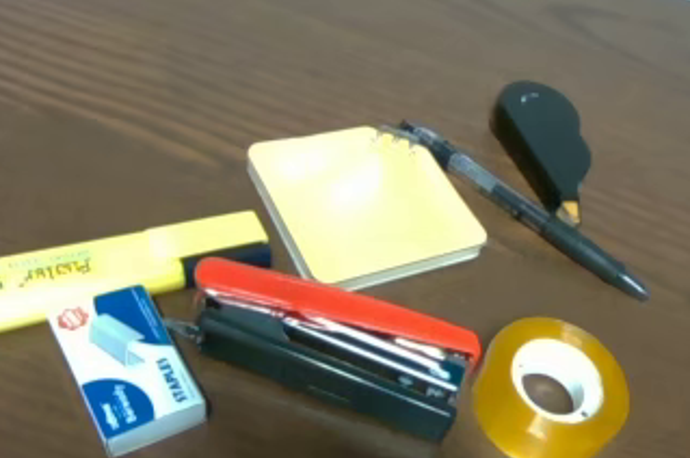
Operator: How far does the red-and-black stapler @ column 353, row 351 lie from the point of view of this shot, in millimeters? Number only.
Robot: 242
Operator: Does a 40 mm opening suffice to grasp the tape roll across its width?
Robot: No
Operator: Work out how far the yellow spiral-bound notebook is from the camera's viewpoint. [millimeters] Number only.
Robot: 294
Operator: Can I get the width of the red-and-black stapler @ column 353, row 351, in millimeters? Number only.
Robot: 39
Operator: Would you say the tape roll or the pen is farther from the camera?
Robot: pen
